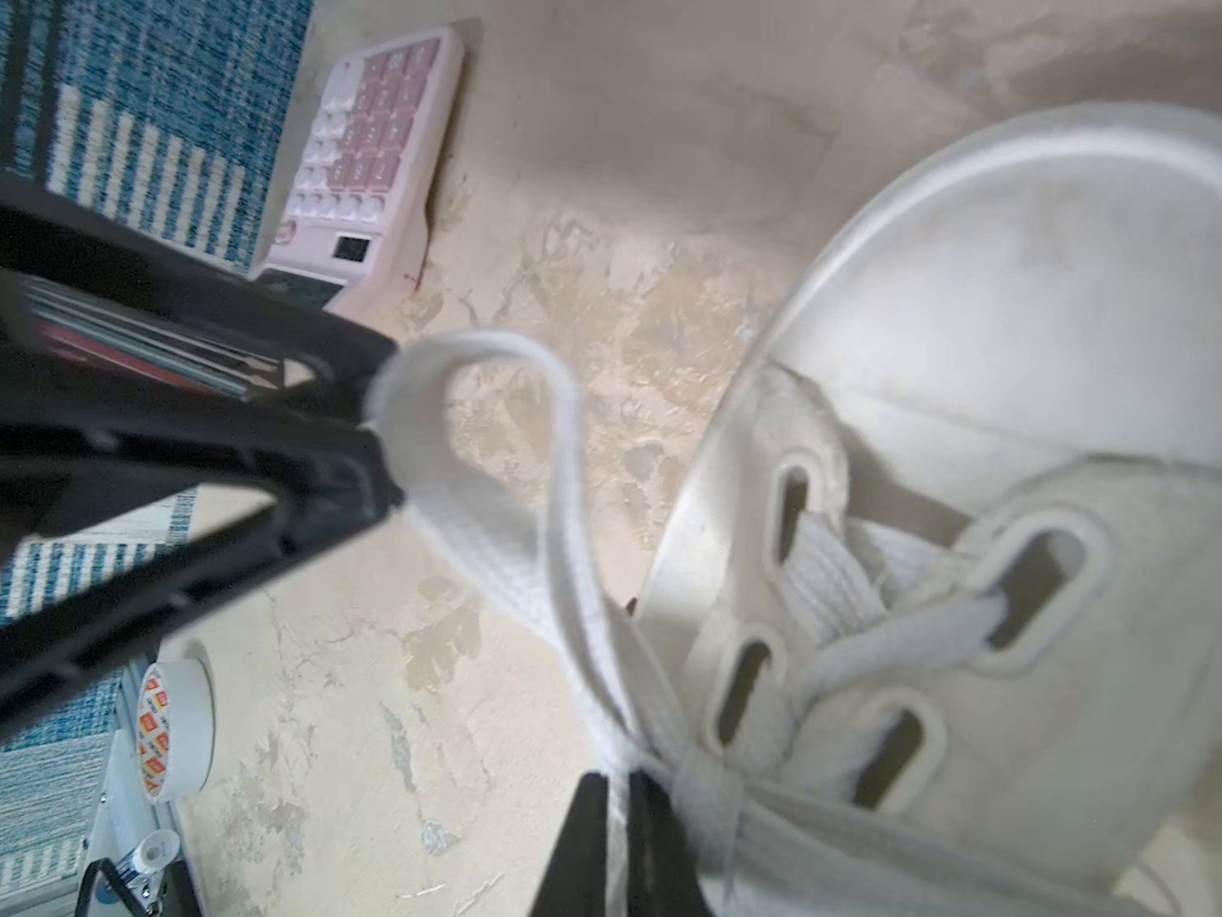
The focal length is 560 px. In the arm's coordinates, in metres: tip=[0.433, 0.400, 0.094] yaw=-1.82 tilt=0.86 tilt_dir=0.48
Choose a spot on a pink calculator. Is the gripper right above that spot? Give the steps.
Pink calculator: at (343, 257)
Where the gripper would land: (776, 722)
Gap right in the picture ≈ -0.186 m
Gap up in the picture ≈ 0.172 m
Picture right, in the arm's axes = (cos(yaw), sin(yaw)) = (cos(-1.82), sin(-1.82)) = (-0.247, -0.969)
Picture up, in the arm's axes = (-sin(yaw), cos(yaw)) = (0.969, -0.247)
Move = gap right × picture right + gap up × picture up = -0.186 × (-0.247, -0.969) + 0.172 × (0.969, -0.247) = (0.213, 0.138) m
Target = tip + move = (0.433, 0.400) + (0.213, 0.138) = (0.646, 0.538) m
Length of the move = √(0.213² + 0.138²) = 0.254 m
Lined up (within 0.02 m)? 0.254 ≥ 0.02, so no
